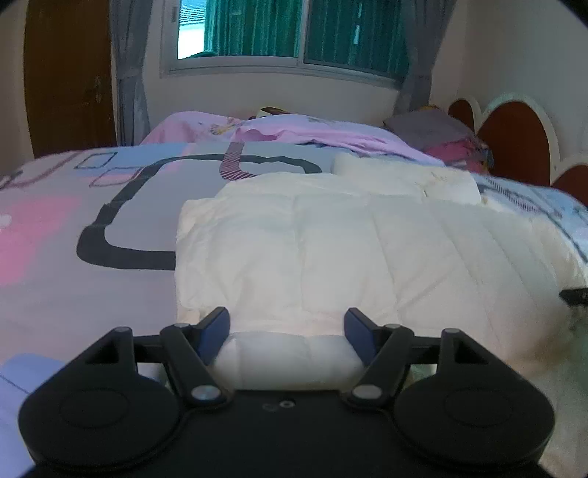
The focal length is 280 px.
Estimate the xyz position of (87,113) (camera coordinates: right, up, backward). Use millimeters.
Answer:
(-1303, 887, -1244)

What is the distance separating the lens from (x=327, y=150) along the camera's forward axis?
47.3cm

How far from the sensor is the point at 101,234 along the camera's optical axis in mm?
214

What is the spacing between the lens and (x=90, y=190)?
0.914 feet

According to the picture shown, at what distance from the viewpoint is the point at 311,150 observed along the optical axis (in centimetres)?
45.6

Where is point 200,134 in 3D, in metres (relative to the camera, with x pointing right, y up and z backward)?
(-0.281, 0.371, -0.785)

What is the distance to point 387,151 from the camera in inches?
23.66

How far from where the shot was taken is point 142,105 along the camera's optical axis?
1306 millimetres

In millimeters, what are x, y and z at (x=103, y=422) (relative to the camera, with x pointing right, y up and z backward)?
(-41, -38, -41)

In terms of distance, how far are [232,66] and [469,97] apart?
156.6cm

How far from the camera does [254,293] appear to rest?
150 mm

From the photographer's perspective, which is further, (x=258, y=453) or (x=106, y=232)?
(x=106, y=232)

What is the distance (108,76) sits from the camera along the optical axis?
1.141 m

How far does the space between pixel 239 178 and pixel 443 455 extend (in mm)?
339

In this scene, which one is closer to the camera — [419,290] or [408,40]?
[419,290]

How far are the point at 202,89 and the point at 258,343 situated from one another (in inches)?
66.98

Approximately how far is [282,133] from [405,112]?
4.710ft

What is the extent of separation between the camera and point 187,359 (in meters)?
0.074

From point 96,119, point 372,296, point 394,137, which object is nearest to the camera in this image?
point 372,296

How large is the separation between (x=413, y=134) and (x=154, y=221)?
4.852 feet

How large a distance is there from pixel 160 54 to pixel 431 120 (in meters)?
1.669

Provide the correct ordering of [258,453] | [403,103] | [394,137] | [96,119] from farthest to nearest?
[403,103] > [96,119] > [394,137] > [258,453]

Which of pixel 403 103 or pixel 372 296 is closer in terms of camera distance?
pixel 372 296
